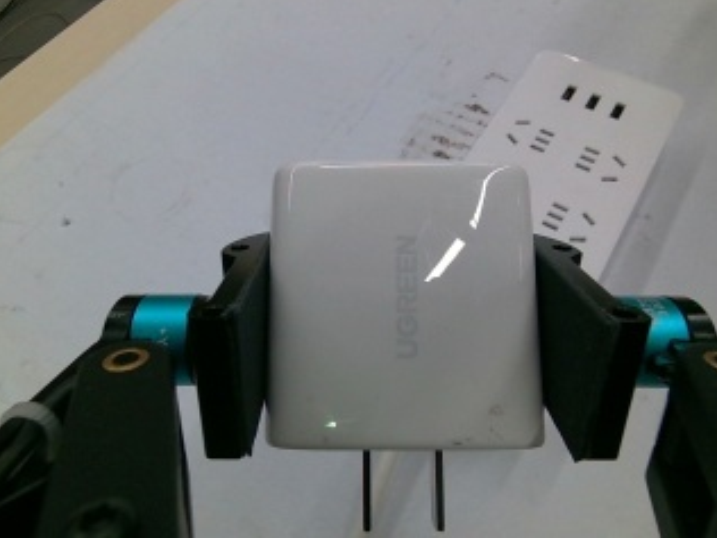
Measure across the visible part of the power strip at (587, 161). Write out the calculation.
Actual size ≈ 8.5 cm
Endpoints: (495, 115), (644, 189)
Size in pixels = √((644 − 495)² + (189 − 115)²) = 166 px
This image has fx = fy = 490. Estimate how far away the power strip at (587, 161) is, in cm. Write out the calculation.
Distance = focal length × actual size / size in pixels = 490 × 8.5 / 166 = 25.1 cm
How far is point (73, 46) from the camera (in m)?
0.389
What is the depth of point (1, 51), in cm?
153.1
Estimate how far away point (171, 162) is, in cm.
31.8
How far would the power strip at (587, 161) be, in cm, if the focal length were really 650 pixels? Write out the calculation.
Distance = focal length × actual size / size in pixels = 650 × 8.5 / 166 = 33.3 cm
